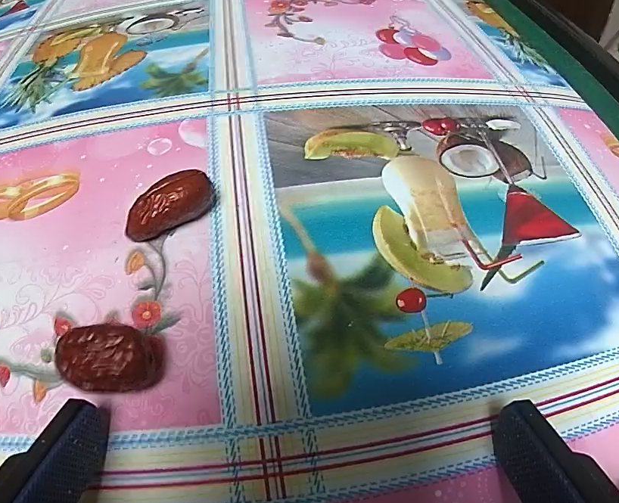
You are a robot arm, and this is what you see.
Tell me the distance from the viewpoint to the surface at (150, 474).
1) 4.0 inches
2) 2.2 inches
1)
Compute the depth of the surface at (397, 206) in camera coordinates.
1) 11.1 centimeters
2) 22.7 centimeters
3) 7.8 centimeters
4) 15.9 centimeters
4)
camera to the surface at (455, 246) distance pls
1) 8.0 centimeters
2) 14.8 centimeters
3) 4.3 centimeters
2)
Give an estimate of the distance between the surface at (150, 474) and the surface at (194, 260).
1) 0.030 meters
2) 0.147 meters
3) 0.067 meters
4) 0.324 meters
3)
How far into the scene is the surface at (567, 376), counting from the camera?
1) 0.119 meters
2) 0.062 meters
1)
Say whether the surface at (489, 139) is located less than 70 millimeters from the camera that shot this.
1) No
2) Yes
1)
